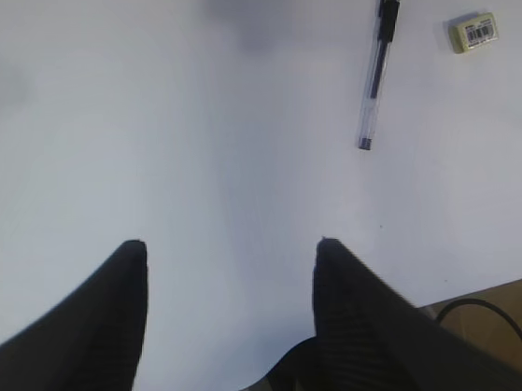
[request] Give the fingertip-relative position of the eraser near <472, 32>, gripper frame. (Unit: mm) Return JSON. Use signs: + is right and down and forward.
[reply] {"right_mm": 188, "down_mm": -31, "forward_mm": 267}
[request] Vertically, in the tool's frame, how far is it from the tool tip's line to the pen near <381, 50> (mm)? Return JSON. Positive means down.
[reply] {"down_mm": -18}
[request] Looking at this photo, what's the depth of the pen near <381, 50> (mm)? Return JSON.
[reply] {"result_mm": 354}
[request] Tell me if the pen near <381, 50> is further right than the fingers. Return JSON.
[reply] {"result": true}
